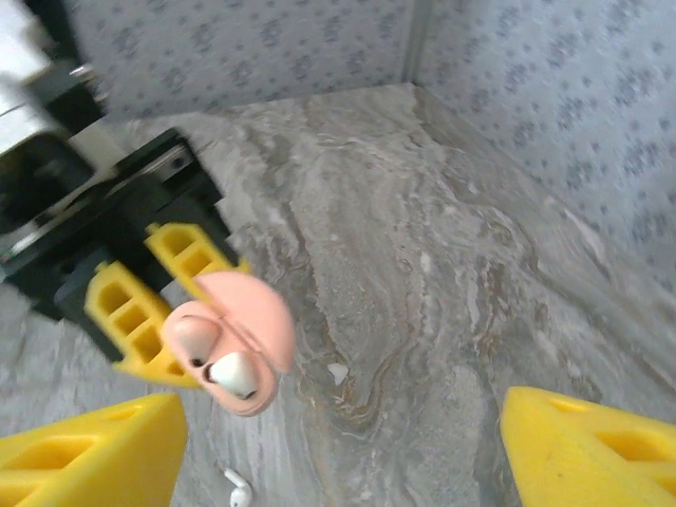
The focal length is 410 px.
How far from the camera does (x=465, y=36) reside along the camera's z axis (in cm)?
72.7

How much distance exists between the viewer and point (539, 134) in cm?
63.4

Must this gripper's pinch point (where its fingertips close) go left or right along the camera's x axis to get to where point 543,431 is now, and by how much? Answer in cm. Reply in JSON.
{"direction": "right", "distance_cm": 3.7}

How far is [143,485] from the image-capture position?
0.076m

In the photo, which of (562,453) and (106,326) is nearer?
(562,453)

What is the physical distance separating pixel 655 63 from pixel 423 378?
45.0cm

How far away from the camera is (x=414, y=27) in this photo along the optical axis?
2.643 feet

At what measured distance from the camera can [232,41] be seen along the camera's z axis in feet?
2.275

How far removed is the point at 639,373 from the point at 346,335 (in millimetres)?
296

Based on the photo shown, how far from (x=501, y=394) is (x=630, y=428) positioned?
34.3 cm

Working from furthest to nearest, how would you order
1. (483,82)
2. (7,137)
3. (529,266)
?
(483,82)
(529,266)
(7,137)

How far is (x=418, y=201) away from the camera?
0.573 m

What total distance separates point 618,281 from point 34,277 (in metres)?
0.570

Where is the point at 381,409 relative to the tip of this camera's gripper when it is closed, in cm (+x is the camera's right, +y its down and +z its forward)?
(3.6, 10.2, 27.0)

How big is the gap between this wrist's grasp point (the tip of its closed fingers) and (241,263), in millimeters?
94

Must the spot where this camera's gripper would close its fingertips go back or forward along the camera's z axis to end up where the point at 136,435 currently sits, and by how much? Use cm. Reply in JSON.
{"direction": "back", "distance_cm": 1.9}

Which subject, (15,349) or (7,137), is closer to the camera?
(7,137)

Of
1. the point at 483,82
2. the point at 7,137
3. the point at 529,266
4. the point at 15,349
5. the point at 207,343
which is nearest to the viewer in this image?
the point at 7,137

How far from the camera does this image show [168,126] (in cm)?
65.4

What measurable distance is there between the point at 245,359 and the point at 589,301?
460mm

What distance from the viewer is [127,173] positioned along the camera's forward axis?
0.599 ft

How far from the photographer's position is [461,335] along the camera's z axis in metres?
0.424

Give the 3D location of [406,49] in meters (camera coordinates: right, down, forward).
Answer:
(0.137, -0.421, 0.843)

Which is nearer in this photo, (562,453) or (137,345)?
(562,453)

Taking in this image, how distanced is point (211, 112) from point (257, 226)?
0.297 meters

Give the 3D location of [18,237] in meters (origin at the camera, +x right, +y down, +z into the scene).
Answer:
(-0.132, -0.007, 0.168)

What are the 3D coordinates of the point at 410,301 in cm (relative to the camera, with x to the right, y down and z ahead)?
(7.7, 5.2, 45.0)
